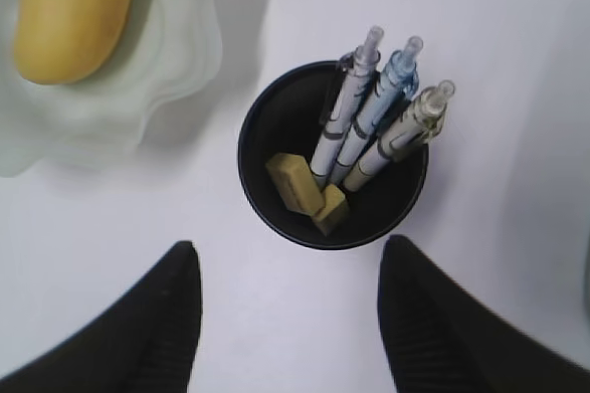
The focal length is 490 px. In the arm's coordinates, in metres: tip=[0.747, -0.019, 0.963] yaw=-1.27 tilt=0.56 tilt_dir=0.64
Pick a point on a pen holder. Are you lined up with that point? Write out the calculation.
Pen holder: at (262, 132)
Where the gripper would land: (348, 244)
Gap right in the picture ≈ -0.035 m
Gap up in the picture ≈ 0.058 m
Picture right, in the arm's axes = (cos(yaw), sin(yaw)) = (cos(-1.27), sin(-1.27)) = (0.296, -0.955)
Picture up, in the arm's axes = (-sin(yaw), cos(yaw)) = (0.955, 0.296)
Move = gap right * picture right + gap up * picture up = -0.035 * (0.296, -0.955) + 0.058 * (0.955, 0.296) = (0.045, 0.051) m
Target = tip + move = (0.747, -0.019) + (0.045, 0.051) = (0.792, 0.032) m
Length of the move = sqrt(0.045^2 + 0.051^2) = 0.068 m
Lined up (within 0.02 m)? 0.068 >= 0.02, so no
